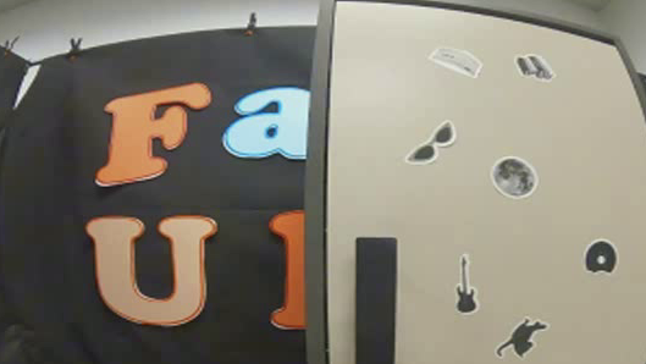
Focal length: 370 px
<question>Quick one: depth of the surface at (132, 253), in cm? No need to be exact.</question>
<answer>The camera is 76 cm from the surface at (132, 253).</answer>
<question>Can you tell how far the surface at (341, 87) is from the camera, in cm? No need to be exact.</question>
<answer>Approximately 35 cm.</answer>
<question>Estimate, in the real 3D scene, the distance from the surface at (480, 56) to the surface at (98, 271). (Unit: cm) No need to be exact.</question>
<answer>Estimated: 89 cm.</answer>
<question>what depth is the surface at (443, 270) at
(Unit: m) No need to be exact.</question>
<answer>About 0.31 m.</answer>
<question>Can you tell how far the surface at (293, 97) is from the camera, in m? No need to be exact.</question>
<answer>Somewhere near 0.89 m.</answer>
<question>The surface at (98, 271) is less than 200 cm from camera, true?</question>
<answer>yep</answer>
